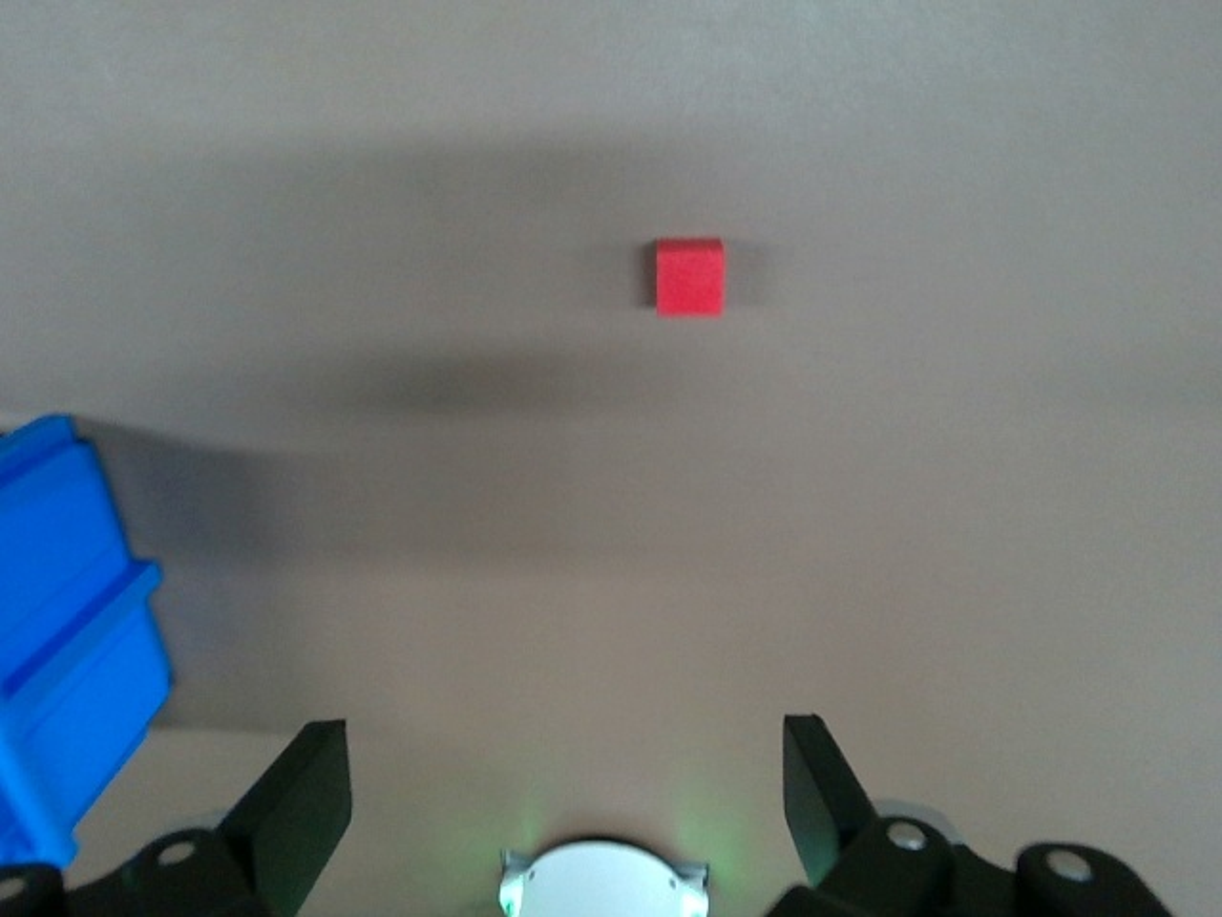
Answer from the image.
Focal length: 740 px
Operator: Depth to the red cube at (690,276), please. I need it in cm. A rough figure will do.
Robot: about 38 cm
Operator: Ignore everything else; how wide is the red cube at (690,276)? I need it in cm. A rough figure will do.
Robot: about 4 cm
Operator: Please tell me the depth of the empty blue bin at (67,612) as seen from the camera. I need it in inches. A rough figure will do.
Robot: about 19 in
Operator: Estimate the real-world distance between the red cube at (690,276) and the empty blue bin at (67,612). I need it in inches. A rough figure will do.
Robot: about 18 in
